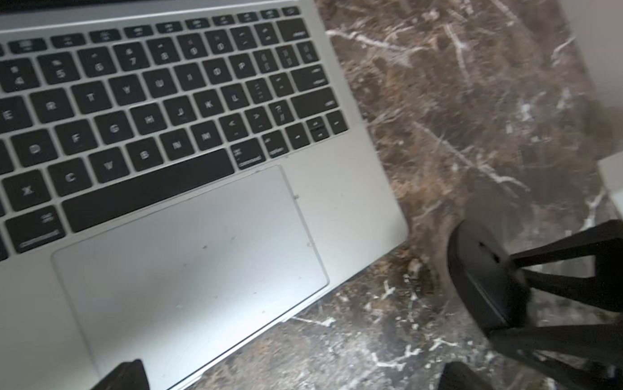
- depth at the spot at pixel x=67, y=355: 134 mm.
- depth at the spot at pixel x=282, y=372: 188 mm.
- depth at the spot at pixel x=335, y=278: 209 mm.
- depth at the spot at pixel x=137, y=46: 179 mm.
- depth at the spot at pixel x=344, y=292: 221 mm.
